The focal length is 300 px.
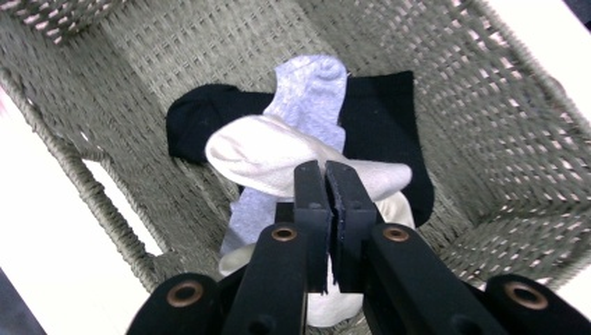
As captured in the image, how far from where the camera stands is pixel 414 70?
0.896 feet

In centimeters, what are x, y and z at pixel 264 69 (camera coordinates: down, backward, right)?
(-9.6, -29.3, -2.9)

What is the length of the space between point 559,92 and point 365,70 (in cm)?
15.4

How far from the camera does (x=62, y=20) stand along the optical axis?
0.871 feet

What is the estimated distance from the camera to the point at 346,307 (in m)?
0.25

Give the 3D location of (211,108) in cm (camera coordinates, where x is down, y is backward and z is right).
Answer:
(-5.5, -27.7, -7.6)

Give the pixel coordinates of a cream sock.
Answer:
(279, 158)

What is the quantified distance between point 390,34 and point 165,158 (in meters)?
0.23

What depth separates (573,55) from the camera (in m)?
0.30

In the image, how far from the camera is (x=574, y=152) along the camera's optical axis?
191 mm

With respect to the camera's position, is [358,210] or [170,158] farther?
[170,158]

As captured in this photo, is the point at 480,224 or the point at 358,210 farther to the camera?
the point at 480,224

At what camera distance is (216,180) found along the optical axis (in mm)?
284

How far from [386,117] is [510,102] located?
99 millimetres

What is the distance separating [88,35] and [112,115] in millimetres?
82

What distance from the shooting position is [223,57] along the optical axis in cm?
29.3

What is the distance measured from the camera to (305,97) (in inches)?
10.61

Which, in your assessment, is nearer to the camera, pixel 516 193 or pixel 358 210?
pixel 358 210
